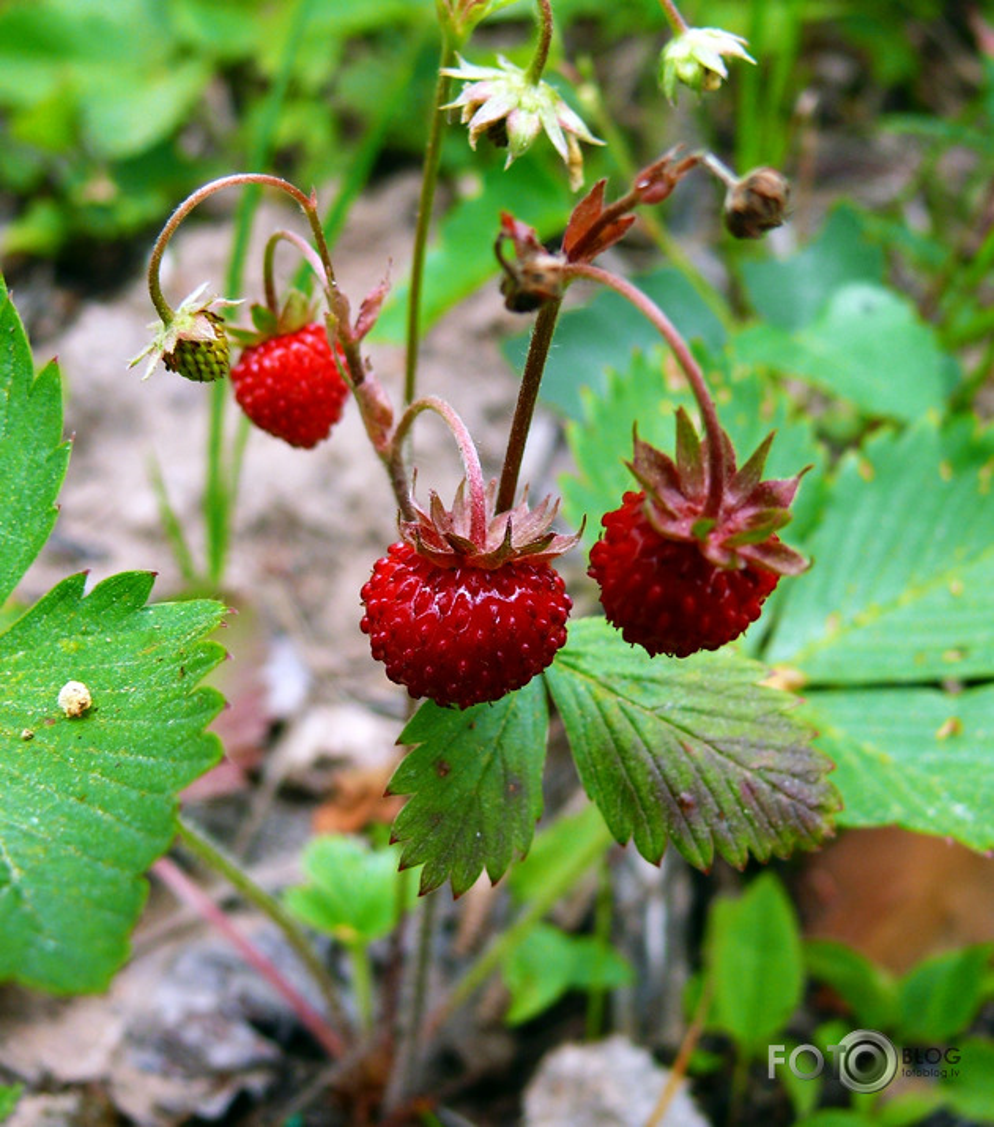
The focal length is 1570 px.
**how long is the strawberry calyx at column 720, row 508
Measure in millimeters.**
13

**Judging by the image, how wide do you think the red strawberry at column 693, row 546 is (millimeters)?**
11

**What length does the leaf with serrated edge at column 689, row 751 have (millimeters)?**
22

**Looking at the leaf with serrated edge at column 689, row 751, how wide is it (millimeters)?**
15

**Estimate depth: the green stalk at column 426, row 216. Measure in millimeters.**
112

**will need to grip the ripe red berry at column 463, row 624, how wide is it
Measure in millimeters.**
13

